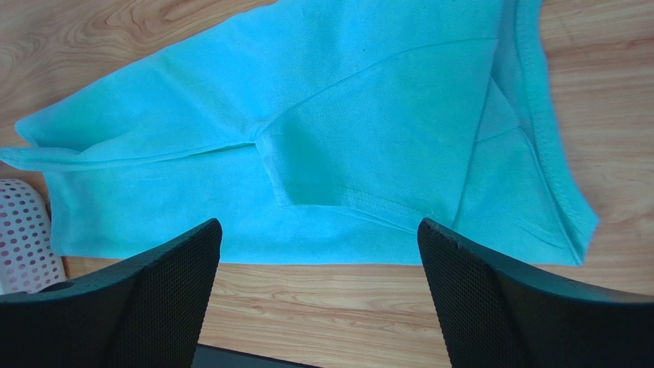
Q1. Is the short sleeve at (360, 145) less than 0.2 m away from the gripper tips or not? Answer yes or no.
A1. yes

